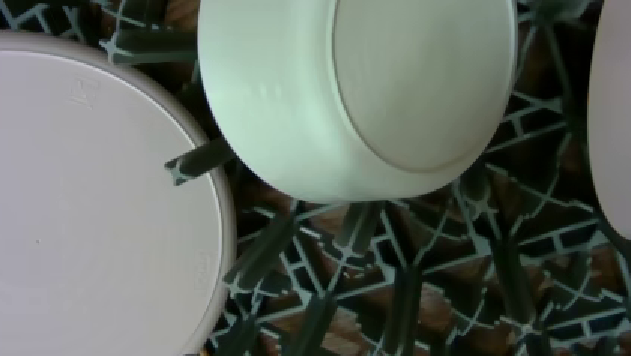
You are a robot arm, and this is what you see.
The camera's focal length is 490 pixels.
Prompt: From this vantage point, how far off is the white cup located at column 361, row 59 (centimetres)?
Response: 13.9

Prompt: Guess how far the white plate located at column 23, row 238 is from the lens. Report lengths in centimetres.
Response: 19.5

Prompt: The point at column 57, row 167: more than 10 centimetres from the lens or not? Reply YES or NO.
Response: YES

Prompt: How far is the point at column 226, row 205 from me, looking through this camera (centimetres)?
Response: 23.9

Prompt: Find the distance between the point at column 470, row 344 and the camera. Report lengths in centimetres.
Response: 27.8

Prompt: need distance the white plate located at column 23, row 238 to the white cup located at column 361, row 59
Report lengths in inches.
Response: 6.0

